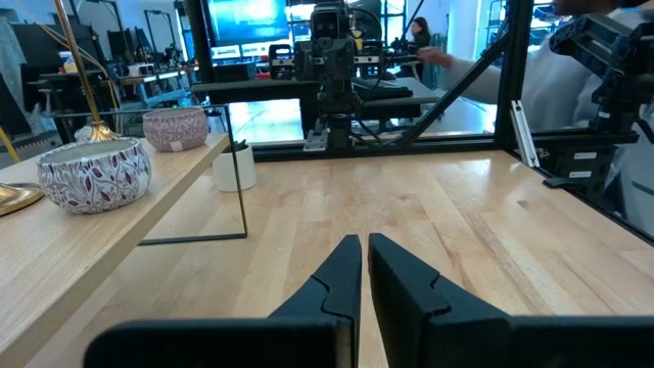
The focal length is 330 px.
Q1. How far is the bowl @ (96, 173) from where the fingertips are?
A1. 17.5 centimeters.

